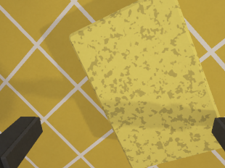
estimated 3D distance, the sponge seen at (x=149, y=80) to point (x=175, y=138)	4 centimetres
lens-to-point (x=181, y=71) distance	9 centimetres
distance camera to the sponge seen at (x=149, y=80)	9 centimetres
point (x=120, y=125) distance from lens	11 centimetres
